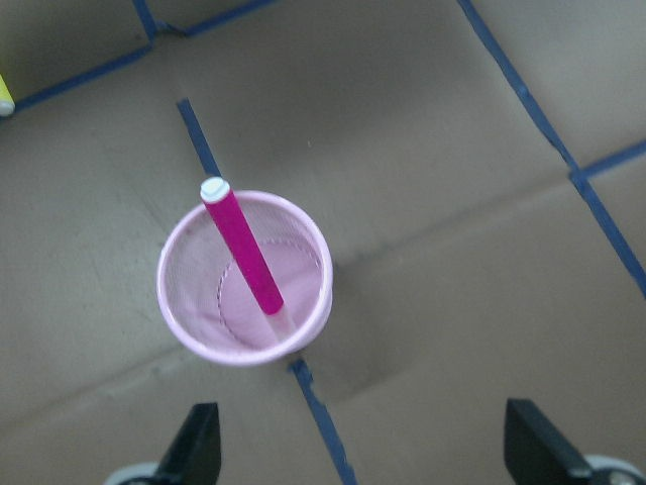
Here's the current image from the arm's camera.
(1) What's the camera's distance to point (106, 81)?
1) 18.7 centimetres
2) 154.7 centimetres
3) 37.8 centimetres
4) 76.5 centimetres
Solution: 3
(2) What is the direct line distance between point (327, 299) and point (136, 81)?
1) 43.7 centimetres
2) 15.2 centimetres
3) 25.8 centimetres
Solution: 3
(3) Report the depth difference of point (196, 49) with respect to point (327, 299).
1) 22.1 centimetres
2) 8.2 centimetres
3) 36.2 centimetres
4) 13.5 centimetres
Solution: 4
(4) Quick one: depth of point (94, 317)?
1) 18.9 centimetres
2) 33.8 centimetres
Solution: 2
